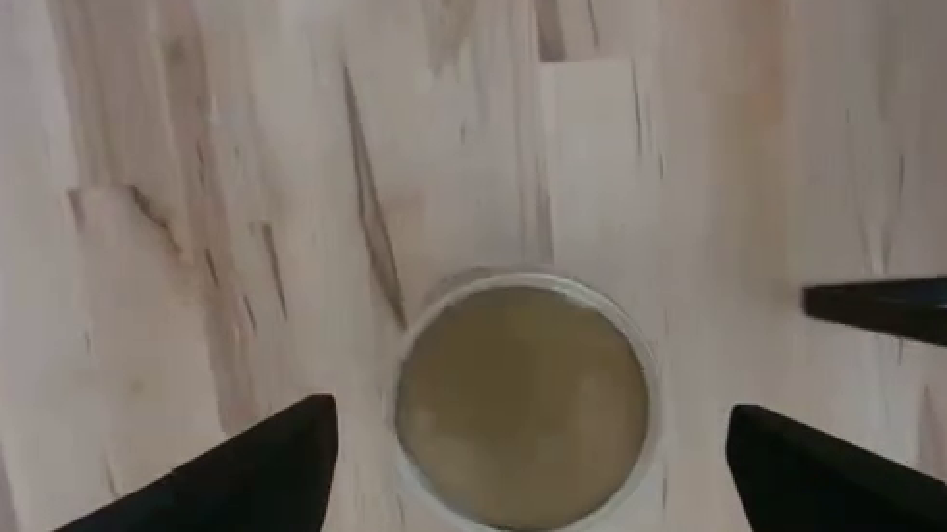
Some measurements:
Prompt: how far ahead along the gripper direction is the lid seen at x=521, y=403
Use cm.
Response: Still 2.1 centimetres.

